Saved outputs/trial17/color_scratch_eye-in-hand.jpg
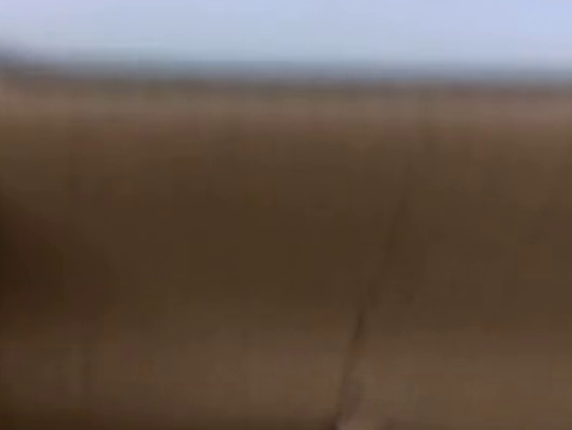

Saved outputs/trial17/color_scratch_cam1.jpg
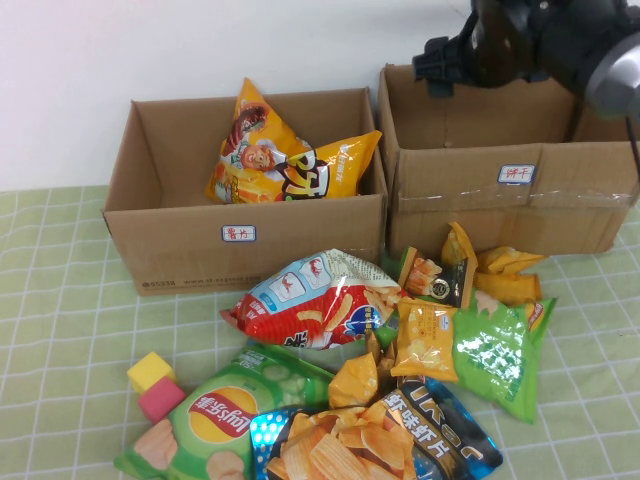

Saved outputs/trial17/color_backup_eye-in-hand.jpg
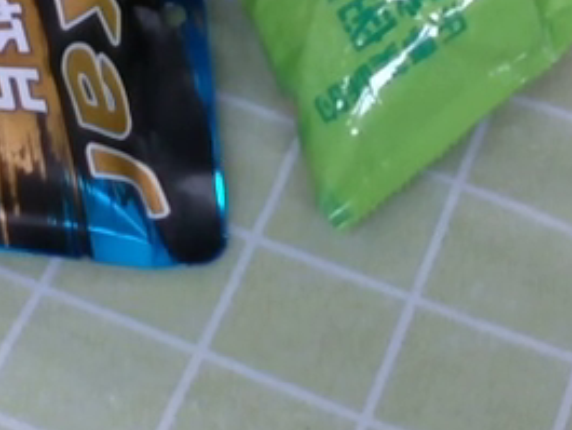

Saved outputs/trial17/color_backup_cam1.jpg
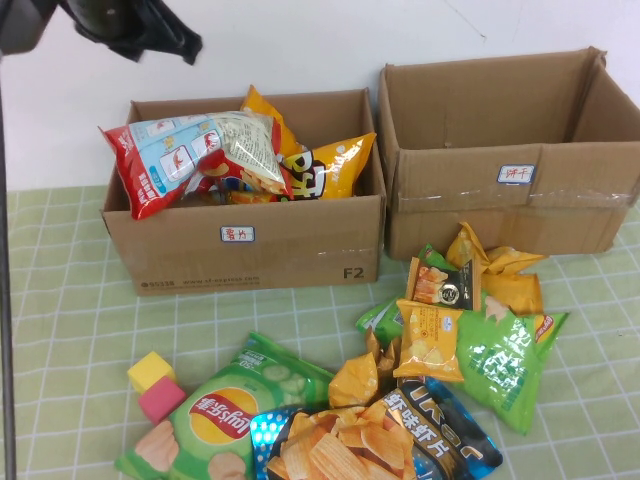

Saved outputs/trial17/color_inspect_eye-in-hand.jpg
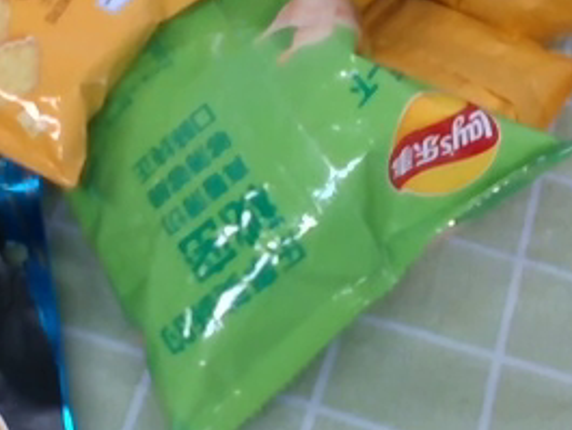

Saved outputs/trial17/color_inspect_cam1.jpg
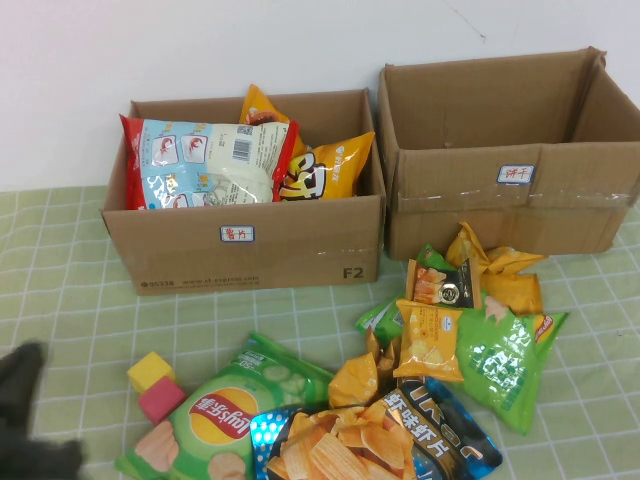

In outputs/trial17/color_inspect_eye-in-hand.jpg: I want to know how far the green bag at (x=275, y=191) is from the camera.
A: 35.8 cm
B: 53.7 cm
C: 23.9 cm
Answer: A
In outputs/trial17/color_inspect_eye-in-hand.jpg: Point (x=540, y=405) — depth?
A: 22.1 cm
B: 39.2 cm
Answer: B
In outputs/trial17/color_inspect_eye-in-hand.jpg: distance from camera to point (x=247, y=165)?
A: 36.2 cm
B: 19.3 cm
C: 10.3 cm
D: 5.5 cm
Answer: A
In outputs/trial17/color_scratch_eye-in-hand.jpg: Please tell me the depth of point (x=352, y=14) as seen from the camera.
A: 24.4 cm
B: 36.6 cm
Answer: A
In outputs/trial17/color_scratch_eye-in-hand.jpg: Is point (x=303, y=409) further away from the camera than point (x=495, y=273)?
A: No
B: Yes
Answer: B
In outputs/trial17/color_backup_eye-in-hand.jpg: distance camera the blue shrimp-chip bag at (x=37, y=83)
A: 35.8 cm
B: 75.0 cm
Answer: A
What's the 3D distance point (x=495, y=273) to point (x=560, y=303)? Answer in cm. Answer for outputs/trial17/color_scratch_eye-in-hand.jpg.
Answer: 2.0 cm
